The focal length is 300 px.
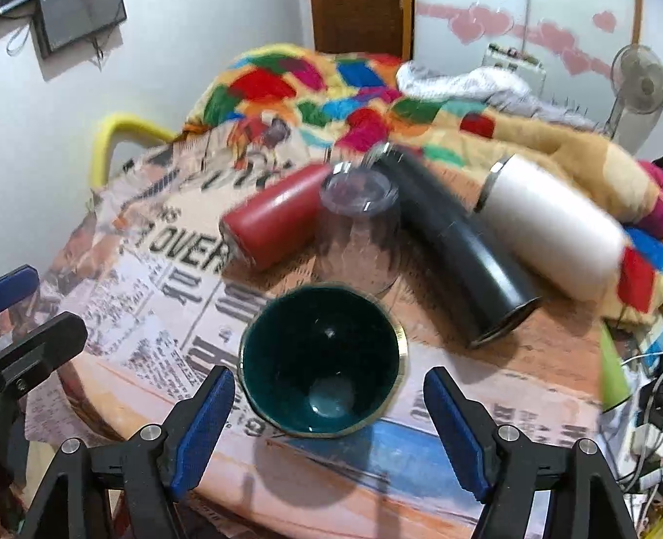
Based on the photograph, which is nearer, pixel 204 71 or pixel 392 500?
pixel 392 500

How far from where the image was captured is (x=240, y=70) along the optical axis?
0.68 metres

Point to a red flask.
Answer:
(272, 226)

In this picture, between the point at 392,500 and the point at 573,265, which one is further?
the point at 573,265

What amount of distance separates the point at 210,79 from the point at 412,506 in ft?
6.49

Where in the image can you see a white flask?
[556,235]

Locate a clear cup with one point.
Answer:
(360, 226)

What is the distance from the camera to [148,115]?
113.5cm

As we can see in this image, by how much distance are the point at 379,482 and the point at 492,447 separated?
0.13 meters

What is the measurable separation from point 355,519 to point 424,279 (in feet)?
0.64

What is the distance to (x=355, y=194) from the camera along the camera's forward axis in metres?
0.20

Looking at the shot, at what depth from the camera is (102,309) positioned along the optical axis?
10.23 inches

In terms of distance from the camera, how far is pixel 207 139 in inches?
25.34

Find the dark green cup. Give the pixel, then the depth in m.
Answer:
[323,360], 0.175 m

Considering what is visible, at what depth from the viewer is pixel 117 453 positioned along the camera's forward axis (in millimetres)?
58

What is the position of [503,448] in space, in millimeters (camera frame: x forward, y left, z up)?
(60, -46, -46)

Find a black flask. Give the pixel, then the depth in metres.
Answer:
[463,260], 0.192 metres

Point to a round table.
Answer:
(434,520)

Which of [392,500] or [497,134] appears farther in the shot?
[497,134]

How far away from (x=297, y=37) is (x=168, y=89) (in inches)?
62.04

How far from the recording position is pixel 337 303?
14.9 centimetres

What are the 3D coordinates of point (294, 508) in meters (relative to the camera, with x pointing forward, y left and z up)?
(0.148, 0.024, -0.152)

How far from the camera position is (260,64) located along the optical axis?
685mm
